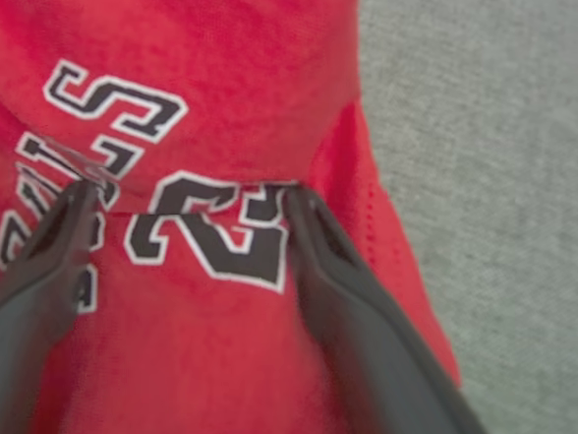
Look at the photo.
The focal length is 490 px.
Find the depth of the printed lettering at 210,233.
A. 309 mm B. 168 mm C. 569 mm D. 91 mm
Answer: D.
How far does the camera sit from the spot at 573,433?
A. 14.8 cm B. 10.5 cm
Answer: B.
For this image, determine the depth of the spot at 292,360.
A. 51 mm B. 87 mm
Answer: B.
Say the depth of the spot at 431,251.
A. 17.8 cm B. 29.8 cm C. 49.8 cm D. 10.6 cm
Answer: D.
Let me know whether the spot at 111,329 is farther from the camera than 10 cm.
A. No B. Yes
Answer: A.
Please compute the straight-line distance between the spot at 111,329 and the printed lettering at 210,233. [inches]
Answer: 1.0 in
